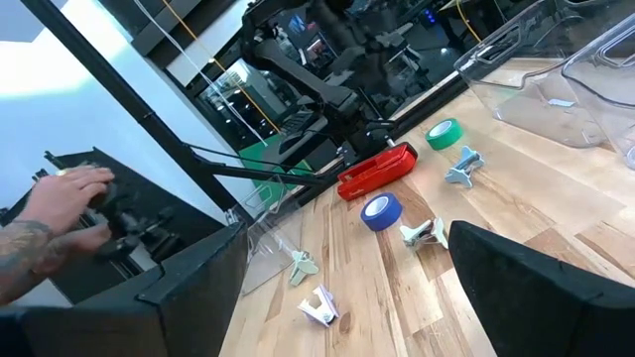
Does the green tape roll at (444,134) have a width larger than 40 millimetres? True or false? True
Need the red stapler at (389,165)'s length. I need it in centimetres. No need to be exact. In the real world, the longest dimension of the red stapler at (389,165) is about 17 centimetres.
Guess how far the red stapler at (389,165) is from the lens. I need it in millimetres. The red stapler at (389,165) sits 581 millimetres from the camera.
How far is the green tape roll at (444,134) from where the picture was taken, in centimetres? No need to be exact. The camera is separated from the green tape roll at (444,134) by 55 centimetres.
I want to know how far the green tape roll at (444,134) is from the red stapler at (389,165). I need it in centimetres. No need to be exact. The distance of the green tape roll at (444,134) from the red stapler at (389,165) is about 11 centimetres.
